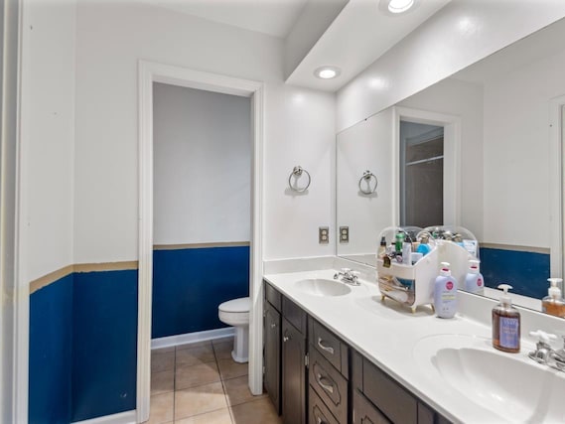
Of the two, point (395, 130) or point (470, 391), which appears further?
point (395, 130)

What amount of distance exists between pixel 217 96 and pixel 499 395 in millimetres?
2853

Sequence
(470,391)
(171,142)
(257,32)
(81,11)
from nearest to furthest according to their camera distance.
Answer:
(470,391), (81,11), (257,32), (171,142)

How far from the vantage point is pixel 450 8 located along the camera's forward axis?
1.23 m

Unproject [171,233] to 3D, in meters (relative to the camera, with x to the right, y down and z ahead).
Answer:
(-1.01, 0.20, 2.66)

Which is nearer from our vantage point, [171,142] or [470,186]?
[470,186]

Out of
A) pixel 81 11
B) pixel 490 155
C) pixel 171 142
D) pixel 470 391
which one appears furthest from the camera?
pixel 171 142

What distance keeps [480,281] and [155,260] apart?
2.43 m

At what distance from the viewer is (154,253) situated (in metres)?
2.60

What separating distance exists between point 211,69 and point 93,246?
4.18ft

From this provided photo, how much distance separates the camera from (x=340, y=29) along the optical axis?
1.41 m

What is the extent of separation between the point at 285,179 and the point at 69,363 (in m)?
1.61

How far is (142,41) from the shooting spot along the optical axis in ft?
5.65

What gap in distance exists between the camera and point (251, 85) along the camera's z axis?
1934 millimetres

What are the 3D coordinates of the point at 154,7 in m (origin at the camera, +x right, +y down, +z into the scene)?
(-0.76, -1.22, 1.74)

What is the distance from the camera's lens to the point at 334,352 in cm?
106

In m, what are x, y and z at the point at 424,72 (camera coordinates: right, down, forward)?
(0.69, -0.68, 1.37)

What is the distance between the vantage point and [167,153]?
103 inches

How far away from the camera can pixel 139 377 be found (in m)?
1.70

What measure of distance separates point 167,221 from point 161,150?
0.64 metres

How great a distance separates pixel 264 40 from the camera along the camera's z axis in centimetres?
199

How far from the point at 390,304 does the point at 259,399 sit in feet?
3.80

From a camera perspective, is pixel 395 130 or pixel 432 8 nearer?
pixel 432 8
